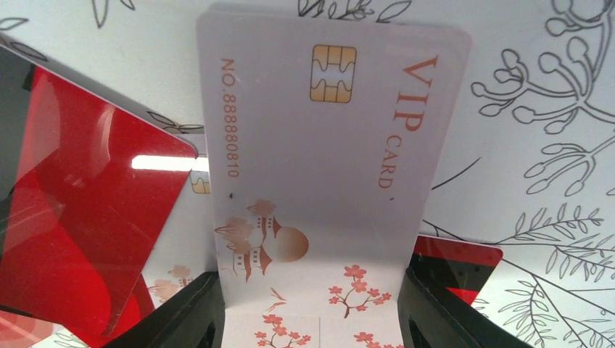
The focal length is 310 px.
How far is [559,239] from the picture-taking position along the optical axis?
0.288ft

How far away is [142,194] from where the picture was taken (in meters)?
0.081

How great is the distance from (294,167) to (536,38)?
0.056m

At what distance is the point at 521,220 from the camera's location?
8.4 centimetres

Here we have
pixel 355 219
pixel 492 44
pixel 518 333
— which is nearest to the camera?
pixel 492 44

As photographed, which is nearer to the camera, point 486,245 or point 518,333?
point 486,245

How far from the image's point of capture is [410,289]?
83 mm

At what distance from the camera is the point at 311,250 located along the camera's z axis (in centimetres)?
8.8

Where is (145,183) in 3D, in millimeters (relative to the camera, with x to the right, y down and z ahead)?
(-42, 2, 79)

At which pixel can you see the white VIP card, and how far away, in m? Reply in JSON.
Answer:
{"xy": [319, 181], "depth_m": 0.076}

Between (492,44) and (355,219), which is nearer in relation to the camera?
(492,44)

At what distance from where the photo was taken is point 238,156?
0.241ft

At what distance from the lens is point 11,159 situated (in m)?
0.076

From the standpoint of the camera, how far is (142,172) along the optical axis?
7.8 cm

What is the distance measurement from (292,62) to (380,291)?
2.84 inches

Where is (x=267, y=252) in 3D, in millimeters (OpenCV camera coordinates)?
(-12, 21, 88)

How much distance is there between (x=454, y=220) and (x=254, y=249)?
56 millimetres

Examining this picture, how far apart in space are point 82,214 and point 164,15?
0.058 m
